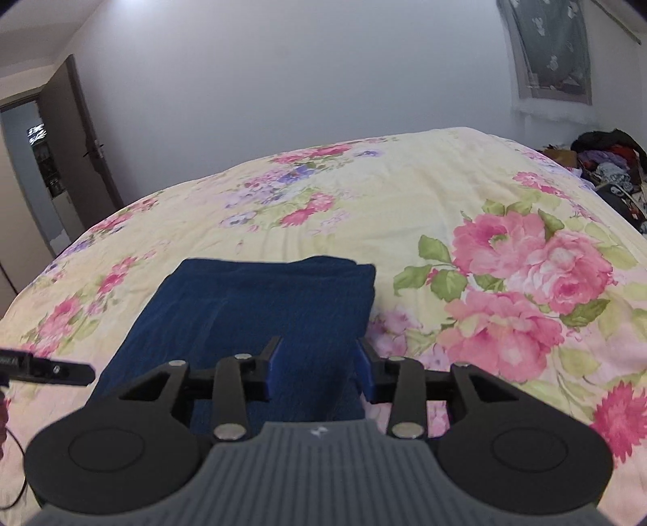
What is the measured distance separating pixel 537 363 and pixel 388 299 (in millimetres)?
161

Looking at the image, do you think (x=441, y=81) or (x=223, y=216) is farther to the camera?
(x=441, y=81)

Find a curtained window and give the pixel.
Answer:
(554,49)

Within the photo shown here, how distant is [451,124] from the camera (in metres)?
1.70

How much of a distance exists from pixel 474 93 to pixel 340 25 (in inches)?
38.68

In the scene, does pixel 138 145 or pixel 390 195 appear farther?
pixel 138 145

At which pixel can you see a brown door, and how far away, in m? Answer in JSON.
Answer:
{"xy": [81, 142], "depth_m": 1.696}

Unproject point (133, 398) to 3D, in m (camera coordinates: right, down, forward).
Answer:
(-0.050, 0.034, 0.065)

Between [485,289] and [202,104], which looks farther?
[202,104]

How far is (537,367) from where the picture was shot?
0.639 ft

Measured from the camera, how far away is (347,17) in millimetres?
1380

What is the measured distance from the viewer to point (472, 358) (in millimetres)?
224

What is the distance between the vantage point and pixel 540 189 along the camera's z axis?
1.197ft

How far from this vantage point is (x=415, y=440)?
51mm

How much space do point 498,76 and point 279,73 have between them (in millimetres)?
1480

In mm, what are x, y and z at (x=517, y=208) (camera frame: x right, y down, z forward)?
(279, -89, 352)

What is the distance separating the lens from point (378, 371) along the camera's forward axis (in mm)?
93

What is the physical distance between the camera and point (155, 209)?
901 millimetres

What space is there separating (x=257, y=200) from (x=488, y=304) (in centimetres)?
53.2
